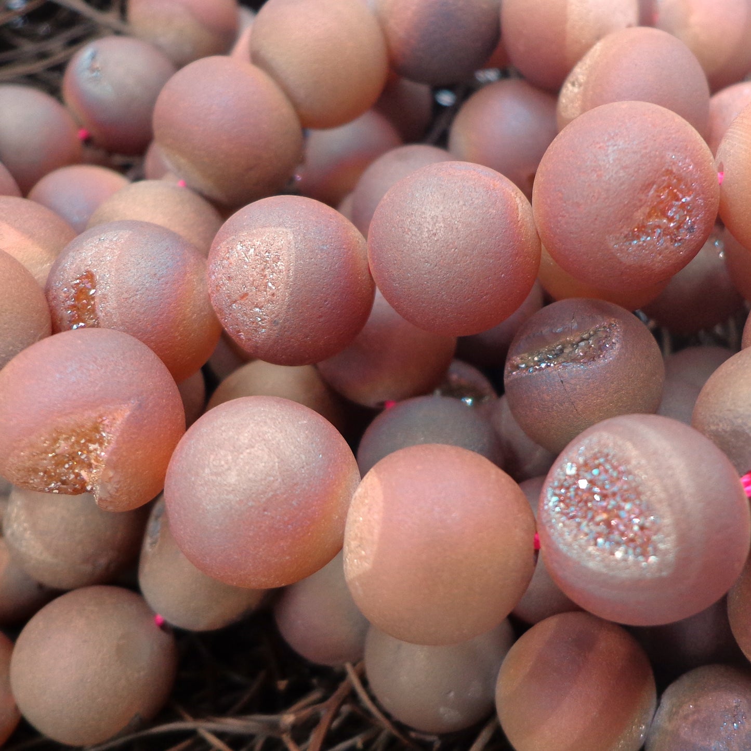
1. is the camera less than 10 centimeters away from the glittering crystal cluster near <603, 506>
yes
